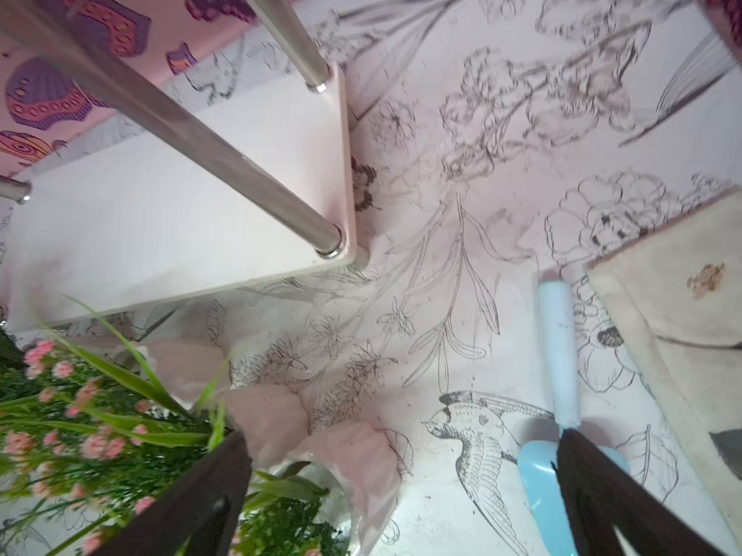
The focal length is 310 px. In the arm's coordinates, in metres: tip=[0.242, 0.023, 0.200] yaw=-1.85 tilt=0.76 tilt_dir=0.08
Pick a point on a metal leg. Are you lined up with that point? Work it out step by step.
Metal leg: at (83, 60)
Spot straight below the gripper: (472, 388)
Gap right in the picture ≈ -0.094 m
Gap up in the picture ≈ 0.113 m
Picture right, in the arm's axes = (cos(yaw), sin(yaw)) = (cos(-1.85), sin(-1.85)) = (-0.276, -0.961)
Picture up, in the arm's axes = (-sin(yaw), cos(yaw)) = (0.961, -0.276)
Move = gap right × picture right + gap up × picture up = -0.094 × (-0.276, -0.961) + 0.113 × (0.961, -0.276) = (0.135, 0.059) m
Target = tip + move = (0.242, 0.023) + (0.135, 0.059) = (0.377, 0.082) m
Distance to move = √(0.135² + 0.059²) = 0.147 m
Lined up (within 0.02 m)? 0.147 ≥ 0.02, so no
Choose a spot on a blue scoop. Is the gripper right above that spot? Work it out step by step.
Blue scoop: at (537, 456)
Spot straight below the gripper: (472, 388)
Gap right in the picture ≈ 0.047 m
Gap up in the picture ≈ -0.042 m
Picture right, in the arm's axes = (cos(yaw), sin(yaw)) = (cos(-1.85), sin(-1.85)) = (-0.276, -0.961)
Picture up, in the arm's axes = (-sin(yaw), cos(yaw)) = (0.961, -0.276)
Move = gap right × picture right + gap up × picture up = 0.047 × (-0.276, -0.961) + (-0.042) × (0.961, -0.276) = (-0.053, -0.034) m
Target = tip + move = (0.242, 0.023) + (-0.053, -0.034) = (0.189, -0.011) m
Distance to move = √((-0.053)² + (-0.034)²) = 0.063 m
Lined up (within 0.02 m)? 0.063 ≥ 0.02, so no
